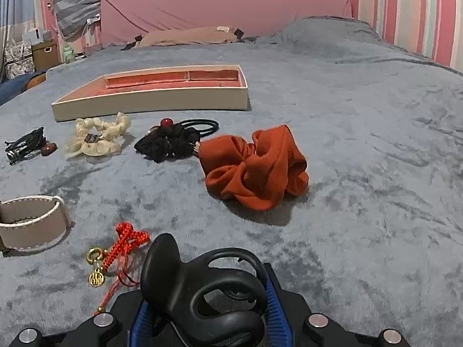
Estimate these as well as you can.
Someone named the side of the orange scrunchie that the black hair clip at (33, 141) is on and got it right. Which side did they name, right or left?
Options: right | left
left
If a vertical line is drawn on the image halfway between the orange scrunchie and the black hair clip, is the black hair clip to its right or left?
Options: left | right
left
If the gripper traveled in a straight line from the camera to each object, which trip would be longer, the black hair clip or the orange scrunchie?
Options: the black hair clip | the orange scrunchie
the black hair clip
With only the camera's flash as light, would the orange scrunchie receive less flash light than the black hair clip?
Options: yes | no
no
